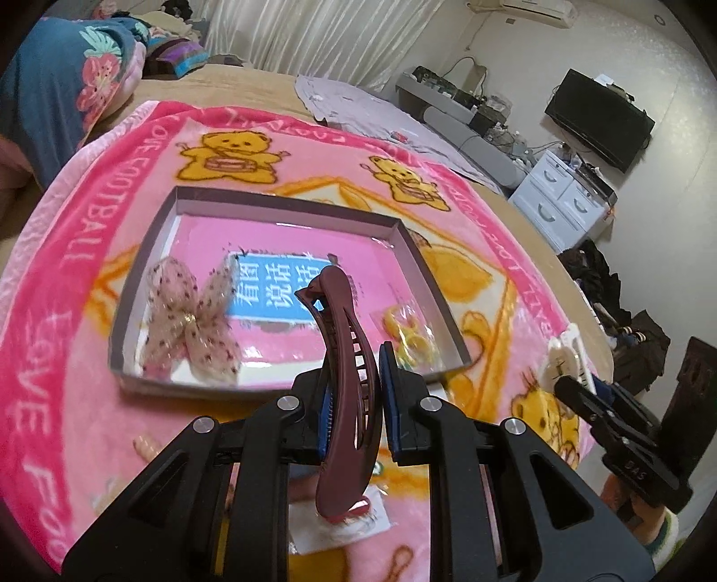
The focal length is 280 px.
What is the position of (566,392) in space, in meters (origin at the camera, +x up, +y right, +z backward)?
(-0.074, 0.143, -0.138)

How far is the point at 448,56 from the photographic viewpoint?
2.120 metres

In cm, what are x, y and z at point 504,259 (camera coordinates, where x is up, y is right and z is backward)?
(5.5, 31.5, -53.1)

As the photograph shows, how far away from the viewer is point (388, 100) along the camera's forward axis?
2.506 metres

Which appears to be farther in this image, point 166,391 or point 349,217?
point 349,217

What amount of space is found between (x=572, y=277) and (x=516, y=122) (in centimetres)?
144.0

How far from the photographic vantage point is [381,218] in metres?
0.371

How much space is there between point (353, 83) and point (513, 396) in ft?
9.515

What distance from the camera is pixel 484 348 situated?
32.6 centimetres

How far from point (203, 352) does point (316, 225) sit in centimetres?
22.2

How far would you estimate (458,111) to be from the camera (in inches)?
74.61

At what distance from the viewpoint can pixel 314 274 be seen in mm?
291

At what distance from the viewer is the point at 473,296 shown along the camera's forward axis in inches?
15.43

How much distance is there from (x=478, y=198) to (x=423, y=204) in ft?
1.053

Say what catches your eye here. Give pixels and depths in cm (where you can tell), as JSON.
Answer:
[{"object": "dotted fabric bow", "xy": [193, 323], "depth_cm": 18.1}, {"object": "pink bear blanket", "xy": [67, 278]}, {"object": "maroon hair clip", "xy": [347, 385], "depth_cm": 8.7}, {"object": "shallow box", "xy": [403, 233], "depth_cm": 36.7}]

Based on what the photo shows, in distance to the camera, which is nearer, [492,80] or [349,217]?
[349,217]

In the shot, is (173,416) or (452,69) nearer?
(173,416)

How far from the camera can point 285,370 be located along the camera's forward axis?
0.211 meters
